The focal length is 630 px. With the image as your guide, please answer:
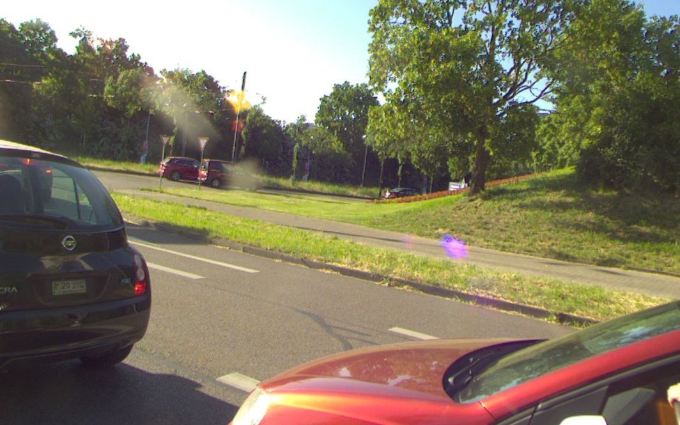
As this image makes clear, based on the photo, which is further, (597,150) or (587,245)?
(597,150)

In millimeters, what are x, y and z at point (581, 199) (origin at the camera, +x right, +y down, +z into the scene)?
(8026, -452, 21305)

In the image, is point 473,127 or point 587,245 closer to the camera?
point 587,245

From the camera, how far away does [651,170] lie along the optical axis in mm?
20013

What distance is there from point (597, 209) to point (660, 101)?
152 inches

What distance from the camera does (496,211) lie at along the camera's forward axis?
72.5ft

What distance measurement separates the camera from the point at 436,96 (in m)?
22.3

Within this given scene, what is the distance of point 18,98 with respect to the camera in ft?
207

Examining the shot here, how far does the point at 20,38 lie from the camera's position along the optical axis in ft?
229

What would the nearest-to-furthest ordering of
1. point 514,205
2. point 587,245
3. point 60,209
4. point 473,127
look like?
point 60,209 < point 587,245 < point 514,205 < point 473,127

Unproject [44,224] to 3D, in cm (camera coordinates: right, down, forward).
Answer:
(-179, 7, 376)

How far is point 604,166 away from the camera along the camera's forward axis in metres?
21.4

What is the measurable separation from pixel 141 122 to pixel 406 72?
61.5 metres

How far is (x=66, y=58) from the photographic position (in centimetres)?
7328

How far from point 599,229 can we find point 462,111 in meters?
6.10

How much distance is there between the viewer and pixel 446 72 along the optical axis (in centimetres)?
1955

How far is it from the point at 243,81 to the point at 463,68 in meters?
30.5

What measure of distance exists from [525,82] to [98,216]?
21.8 metres

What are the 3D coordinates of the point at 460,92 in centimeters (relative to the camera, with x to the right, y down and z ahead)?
(410, -393, 2152)

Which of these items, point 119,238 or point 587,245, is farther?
point 587,245

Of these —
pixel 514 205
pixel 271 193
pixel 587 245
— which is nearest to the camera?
pixel 587 245

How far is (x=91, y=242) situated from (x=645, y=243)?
1639 centimetres

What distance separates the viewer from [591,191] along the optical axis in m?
21.8
